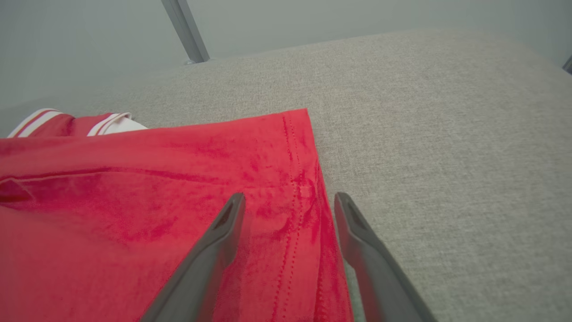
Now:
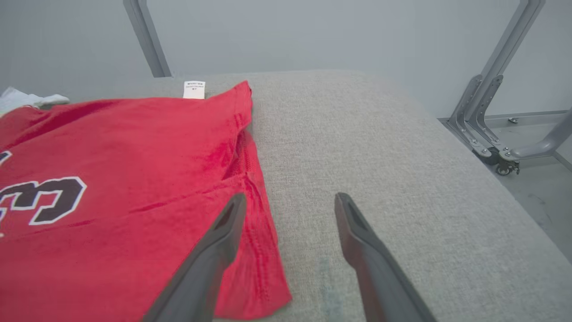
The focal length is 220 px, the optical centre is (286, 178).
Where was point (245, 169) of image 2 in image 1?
hidden
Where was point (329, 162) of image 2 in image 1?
[507, 216]
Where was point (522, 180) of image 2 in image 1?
out of view
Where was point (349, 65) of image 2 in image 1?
[427, 19]
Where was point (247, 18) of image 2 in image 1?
out of view
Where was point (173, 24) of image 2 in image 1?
out of view
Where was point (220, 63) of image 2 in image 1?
[263, 33]
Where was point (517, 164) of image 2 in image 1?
out of view
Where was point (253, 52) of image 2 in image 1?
[302, 15]
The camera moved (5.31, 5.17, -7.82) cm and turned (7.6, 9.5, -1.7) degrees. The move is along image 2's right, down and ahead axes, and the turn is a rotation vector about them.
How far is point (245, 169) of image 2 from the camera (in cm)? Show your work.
Match in image 1: hidden, so can't triangulate
Depth ≈ 17.9 cm
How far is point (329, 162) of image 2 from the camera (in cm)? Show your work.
Match in image 1: (507, 216)
Lens distortion: too large to triangulate
Depth ≈ 19.8 cm
